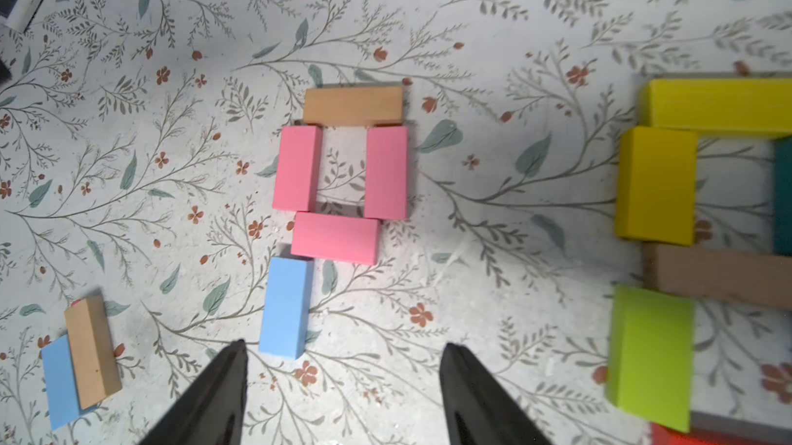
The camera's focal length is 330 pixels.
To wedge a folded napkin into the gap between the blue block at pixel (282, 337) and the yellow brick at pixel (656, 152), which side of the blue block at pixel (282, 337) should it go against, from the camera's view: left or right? right
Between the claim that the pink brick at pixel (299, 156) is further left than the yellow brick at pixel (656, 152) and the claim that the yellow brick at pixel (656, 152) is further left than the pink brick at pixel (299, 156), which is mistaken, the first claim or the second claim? the second claim
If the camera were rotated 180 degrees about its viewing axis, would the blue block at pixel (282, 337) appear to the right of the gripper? yes
